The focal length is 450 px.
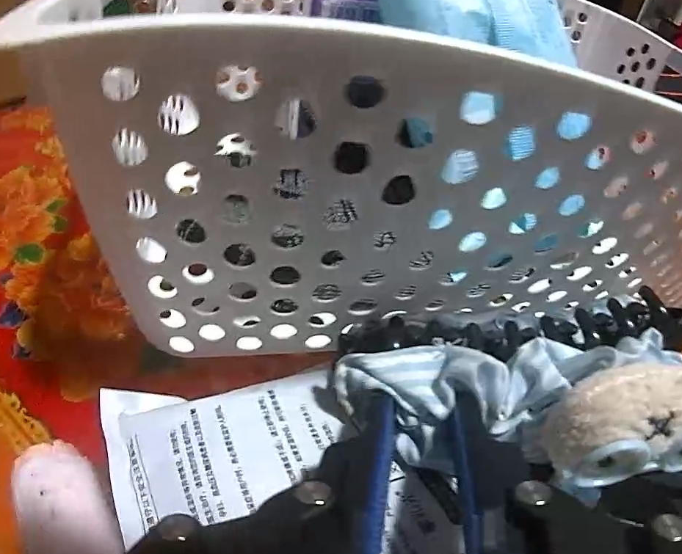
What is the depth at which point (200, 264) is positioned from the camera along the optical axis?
4.47 inches

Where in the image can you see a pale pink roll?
(59, 516)

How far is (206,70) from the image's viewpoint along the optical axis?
71 millimetres

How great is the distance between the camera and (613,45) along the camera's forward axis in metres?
0.24

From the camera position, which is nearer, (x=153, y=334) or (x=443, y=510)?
(x=443, y=510)

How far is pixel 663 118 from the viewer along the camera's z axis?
0.266 ft

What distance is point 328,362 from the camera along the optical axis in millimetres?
154

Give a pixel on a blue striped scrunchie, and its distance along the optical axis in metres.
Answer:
(432, 390), 0.108 metres

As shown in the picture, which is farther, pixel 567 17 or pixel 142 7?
pixel 567 17

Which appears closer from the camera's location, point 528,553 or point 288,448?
point 528,553

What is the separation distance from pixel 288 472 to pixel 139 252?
70mm

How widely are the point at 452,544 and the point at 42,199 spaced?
25.9 centimetres

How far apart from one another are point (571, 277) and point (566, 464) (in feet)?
0.22

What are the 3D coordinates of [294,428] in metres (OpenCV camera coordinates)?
(-0.015, 0.044, 0.128)

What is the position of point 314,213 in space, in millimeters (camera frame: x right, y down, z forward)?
(-6, -14, 100)

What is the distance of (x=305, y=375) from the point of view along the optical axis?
0.481 ft

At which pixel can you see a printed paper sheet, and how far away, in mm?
[241, 442], 123 mm

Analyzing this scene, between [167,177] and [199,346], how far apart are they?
72 millimetres

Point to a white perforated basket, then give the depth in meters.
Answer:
(402, 177), 0.096 meters

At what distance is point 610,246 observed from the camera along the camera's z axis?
0.12m

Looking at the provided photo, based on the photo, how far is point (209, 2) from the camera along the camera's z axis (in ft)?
0.71
